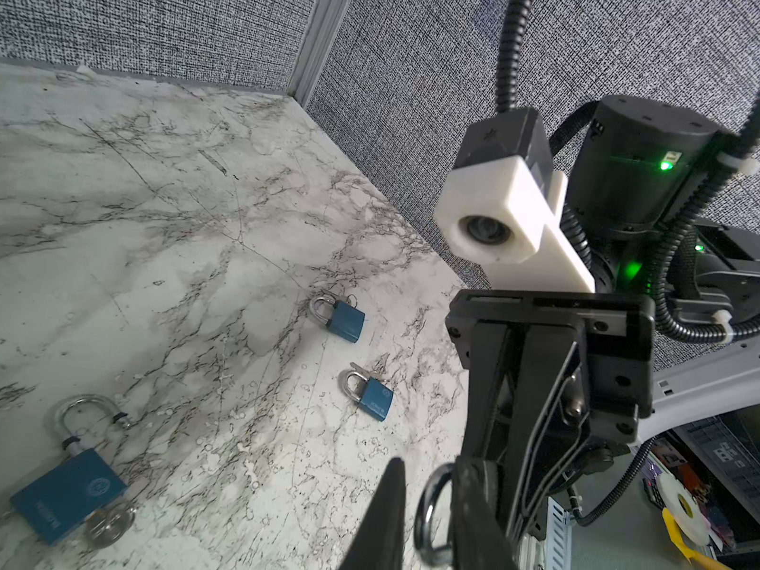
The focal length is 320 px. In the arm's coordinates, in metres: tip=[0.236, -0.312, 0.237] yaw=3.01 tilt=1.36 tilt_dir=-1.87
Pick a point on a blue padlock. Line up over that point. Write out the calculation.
Blue padlock: pixel (67, 493)
Spot straight below the gripper: below the picture
Offset right in the picture ≈ -0.107 m
Offset up in the picture ≈ 0.035 m
Picture right, in the arm's axes = (cos(yaw), sin(yaw)) = (cos(3.01), sin(3.01)) = (-0.991, 0.131)
Picture up, in the arm's axes = (-sin(yaw), cos(yaw)) = (-0.131, -0.991)
Move = offset right × picture right + offset up × picture up = -0.107 × (-0.991, 0.131) + 0.035 × (-0.131, -0.991) = (0.101, -0.049) m
Goal = tip + move = (0.236, -0.312) + (0.101, -0.049) = (0.337, -0.361) m
Distance to move = √(0.101² + (-0.049)²) = 0.112 m
Lined up before the move (within 0.02 m)? 0.112 ≥ 0.02, so no
